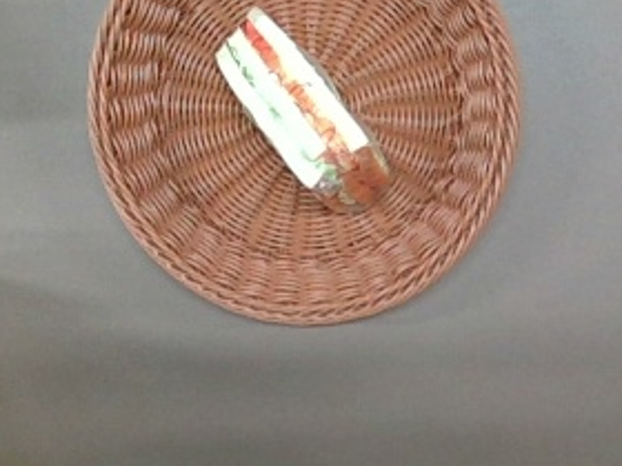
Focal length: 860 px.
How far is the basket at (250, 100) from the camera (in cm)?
58.2
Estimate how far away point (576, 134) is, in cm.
64.5
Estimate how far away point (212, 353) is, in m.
0.684
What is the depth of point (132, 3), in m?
0.571
